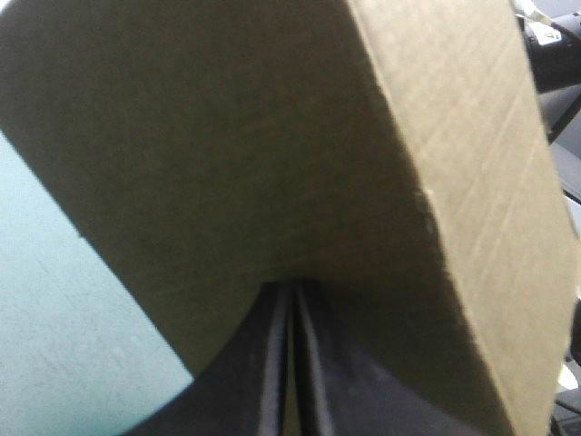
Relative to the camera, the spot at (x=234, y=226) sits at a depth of 12.0 cm.
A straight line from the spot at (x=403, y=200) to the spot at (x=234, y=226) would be 4.6 cm long.
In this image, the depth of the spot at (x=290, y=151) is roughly 10.4 cm.
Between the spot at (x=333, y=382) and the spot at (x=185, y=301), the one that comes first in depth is the spot at (x=333, y=382).
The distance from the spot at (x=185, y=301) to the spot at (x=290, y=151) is 6.6 cm.
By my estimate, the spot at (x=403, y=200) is 9.8 cm from the camera.
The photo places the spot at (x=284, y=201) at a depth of 11.0 cm.
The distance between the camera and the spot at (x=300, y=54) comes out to 9.4 cm.
